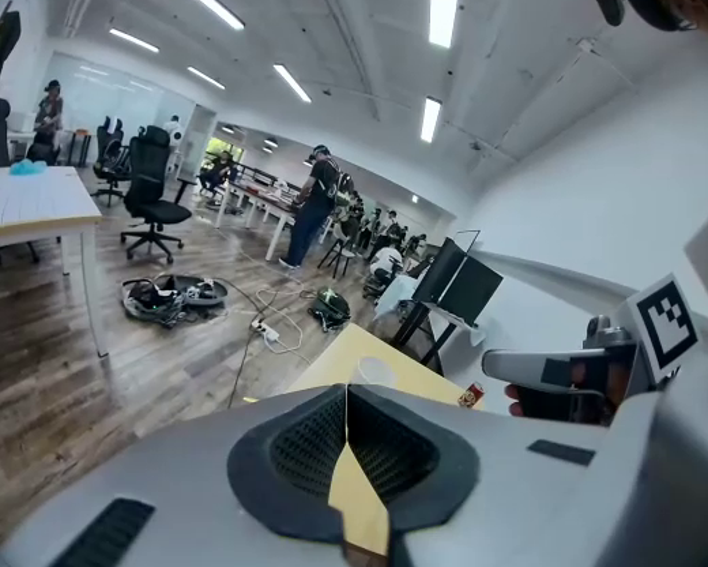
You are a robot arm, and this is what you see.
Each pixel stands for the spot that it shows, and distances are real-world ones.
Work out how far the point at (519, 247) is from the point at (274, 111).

Roughly 6.11 metres

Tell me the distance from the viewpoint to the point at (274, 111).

Roughly 4.24 metres

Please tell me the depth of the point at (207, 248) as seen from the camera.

Roughly 2.10 metres

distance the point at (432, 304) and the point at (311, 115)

Roughly 5.34 metres

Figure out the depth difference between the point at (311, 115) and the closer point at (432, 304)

Roughly 2.62 metres

